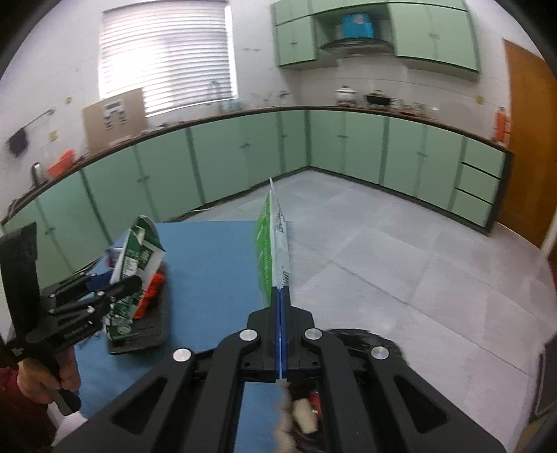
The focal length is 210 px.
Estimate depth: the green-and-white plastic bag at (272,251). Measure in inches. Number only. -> 5.4
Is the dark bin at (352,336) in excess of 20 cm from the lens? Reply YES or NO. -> YES
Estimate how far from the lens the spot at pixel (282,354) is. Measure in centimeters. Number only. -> 7.7
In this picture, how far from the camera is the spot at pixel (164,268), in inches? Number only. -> 15.8
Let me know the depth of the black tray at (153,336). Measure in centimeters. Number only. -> 29.6
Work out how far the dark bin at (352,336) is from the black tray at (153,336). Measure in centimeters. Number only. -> 46.6
